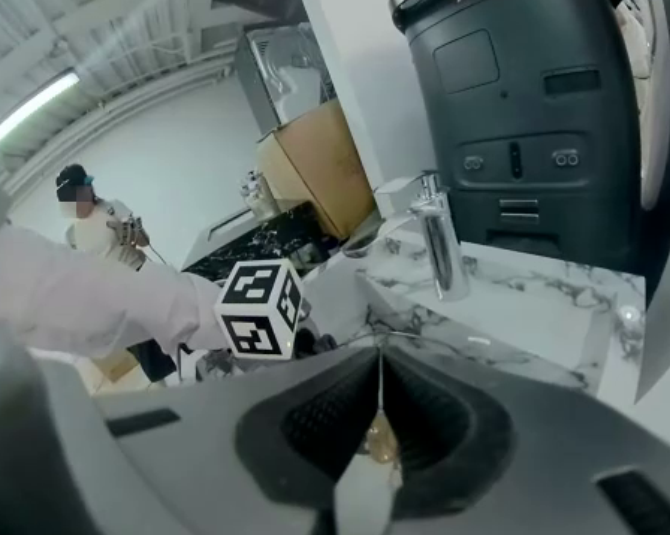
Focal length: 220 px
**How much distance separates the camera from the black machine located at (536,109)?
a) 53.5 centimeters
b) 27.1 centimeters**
b)

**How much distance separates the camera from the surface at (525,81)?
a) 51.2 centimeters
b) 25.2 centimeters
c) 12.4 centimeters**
b)

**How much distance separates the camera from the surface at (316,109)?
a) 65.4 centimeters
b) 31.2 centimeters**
a)

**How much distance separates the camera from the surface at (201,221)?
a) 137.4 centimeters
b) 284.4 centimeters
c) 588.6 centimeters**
b)

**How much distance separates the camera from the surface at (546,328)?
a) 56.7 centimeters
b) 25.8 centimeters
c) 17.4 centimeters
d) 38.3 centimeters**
c)

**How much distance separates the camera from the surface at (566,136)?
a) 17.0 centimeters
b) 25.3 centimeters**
b)

